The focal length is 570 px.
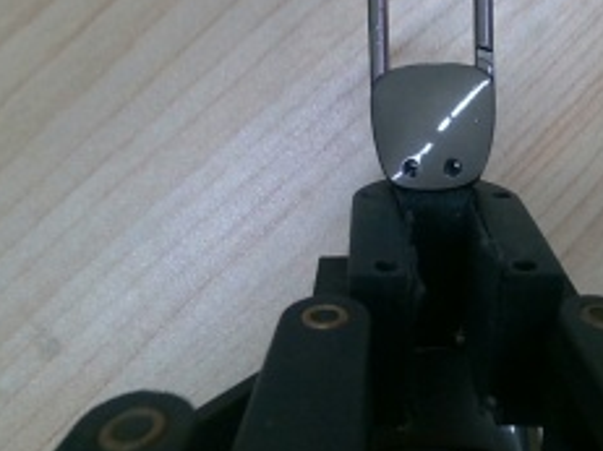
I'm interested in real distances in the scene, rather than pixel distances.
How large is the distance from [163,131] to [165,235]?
0.024 metres

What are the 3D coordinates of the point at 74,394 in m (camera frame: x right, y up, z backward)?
(-0.051, -0.038, -0.138)

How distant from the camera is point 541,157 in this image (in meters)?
0.120

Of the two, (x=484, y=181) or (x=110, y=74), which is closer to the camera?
(x=484, y=181)

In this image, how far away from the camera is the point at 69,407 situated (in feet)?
0.453

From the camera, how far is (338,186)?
0.127 metres

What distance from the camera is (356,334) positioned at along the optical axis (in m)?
0.070

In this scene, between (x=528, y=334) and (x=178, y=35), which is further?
(x=178, y=35)

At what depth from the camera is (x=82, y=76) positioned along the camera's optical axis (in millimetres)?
136

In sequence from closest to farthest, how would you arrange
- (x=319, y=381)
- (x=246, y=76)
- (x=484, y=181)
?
(x=319, y=381), (x=484, y=181), (x=246, y=76)

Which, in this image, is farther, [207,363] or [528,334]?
[207,363]

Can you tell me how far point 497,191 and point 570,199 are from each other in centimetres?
3.5

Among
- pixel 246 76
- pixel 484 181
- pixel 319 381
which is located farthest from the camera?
pixel 246 76

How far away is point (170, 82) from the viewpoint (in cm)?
13.3

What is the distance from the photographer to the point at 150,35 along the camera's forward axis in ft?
0.438

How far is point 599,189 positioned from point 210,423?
97 millimetres

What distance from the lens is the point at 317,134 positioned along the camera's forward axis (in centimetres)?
12.8

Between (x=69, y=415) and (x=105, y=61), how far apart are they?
0.081 m

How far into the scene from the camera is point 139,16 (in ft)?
0.438

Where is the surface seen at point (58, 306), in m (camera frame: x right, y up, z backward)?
(-0.055, -0.018, -0.138)

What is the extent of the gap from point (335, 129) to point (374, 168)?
1.3cm

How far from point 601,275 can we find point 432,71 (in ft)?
0.215

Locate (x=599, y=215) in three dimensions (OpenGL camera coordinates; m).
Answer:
(0.066, 0.002, -0.118)
